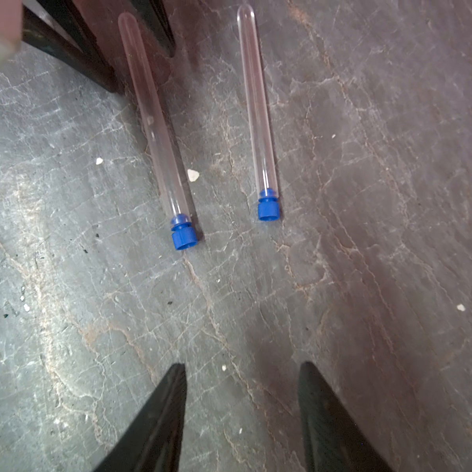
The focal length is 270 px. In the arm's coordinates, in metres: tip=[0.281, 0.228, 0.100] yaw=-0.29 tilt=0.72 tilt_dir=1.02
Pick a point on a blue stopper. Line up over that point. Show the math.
Blue stopper: at (184, 233)
Going straight down, the gripper lands at: (212, 342)
Gap right in the picture ≈ -0.023 m
Gap up in the picture ≈ 0.066 m
Picture right, in the arm's axes = (cos(yaw), sin(yaw)) = (cos(-0.29), sin(-0.29)) = (0.958, -0.286)
Picture up, in the arm's axes = (-sin(yaw), cos(yaw)) = (0.286, 0.958)
Move = gap right × picture right + gap up × picture up = -0.023 × (0.958, -0.286) + 0.066 × (0.286, 0.958) = (-0.003, 0.070) m
Target = tip + move = (0.281, 0.228) + (-0.003, 0.070) = (0.278, 0.298) m
Distance to move = √((-0.003)² + 0.070²) = 0.070 m
Lined up before the move (within 0.02 m)? 0.070 ≥ 0.02, so no
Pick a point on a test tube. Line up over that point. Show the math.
Test tube: at (152, 117)
Going straight down, the gripper lands at: (212, 342)
Gap right in the picture ≈ -0.049 m
Gap up in the picture ≈ 0.147 m
Picture right, in the arm's axes = (cos(yaw), sin(yaw)) = (cos(-0.29), sin(-0.29)) = (0.958, -0.286)
Picture up, in the arm's axes = (-sin(yaw), cos(yaw)) = (0.286, 0.958)
Move = gap right × picture right + gap up × picture up = -0.049 × (0.958, -0.286) + 0.147 × (0.286, 0.958) = (-0.005, 0.155) m
Target = tip + move = (0.281, 0.228) + (-0.005, 0.155) = (0.276, 0.383) m
Distance to move = √((-0.005)² + 0.155²) = 0.155 m
Lined up before the move (within 0.02 m)? 0.155 ≥ 0.02, so no
